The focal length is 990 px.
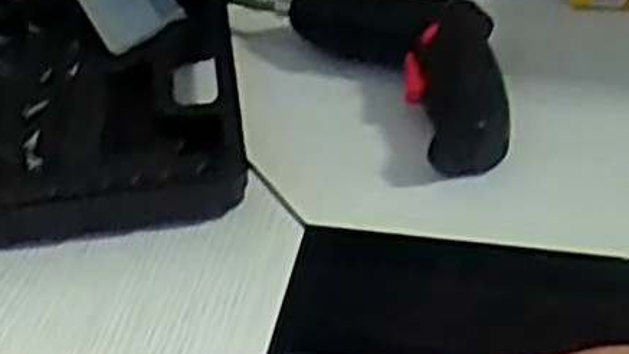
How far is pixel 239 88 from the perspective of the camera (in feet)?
1.89

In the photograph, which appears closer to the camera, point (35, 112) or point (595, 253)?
point (595, 253)

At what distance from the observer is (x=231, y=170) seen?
0.51m

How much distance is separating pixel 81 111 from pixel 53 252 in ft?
0.34

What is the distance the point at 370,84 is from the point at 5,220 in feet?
0.73

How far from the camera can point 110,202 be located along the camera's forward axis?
19.57 inches

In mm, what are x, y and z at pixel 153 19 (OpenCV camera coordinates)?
(-100, -97, 612)

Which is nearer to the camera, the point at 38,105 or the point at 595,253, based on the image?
the point at 595,253

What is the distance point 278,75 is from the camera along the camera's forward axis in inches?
23.67

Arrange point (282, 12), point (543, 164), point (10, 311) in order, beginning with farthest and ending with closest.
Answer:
point (282, 12) > point (543, 164) > point (10, 311)

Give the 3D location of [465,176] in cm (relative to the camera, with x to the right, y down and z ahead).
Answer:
(7.8, 0.0, 51.7)

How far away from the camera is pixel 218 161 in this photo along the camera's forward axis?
1.674ft

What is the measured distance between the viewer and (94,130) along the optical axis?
554 millimetres

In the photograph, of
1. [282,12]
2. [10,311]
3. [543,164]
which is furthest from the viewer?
[282,12]

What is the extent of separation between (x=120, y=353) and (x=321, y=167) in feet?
0.47

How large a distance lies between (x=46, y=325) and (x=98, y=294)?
1.15 inches

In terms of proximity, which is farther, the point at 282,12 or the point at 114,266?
the point at 282,12

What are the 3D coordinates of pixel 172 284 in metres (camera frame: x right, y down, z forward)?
(-0.070, 0.053, 0.488)

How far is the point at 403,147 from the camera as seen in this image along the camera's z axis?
0.54 metres

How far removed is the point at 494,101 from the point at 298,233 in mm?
123

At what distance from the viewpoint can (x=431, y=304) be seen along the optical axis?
1.822 feet

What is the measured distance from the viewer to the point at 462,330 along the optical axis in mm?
573

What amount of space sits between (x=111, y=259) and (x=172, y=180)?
0.05 m
